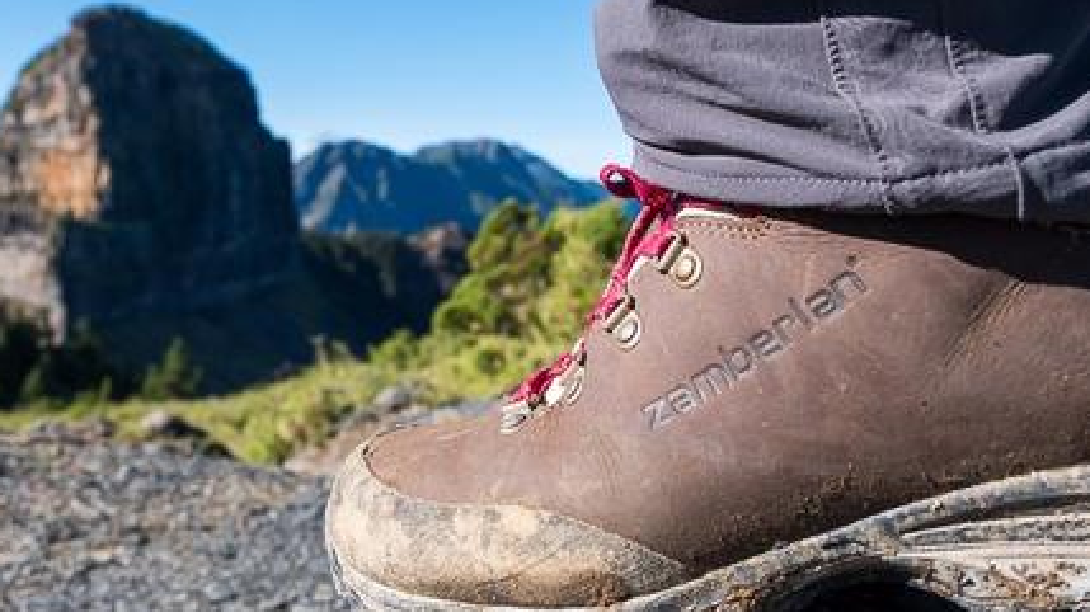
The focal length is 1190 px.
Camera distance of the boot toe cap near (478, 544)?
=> 35.7 centimeters, roughly.
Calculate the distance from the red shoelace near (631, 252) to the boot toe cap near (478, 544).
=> About 10.0 centimeters apart.
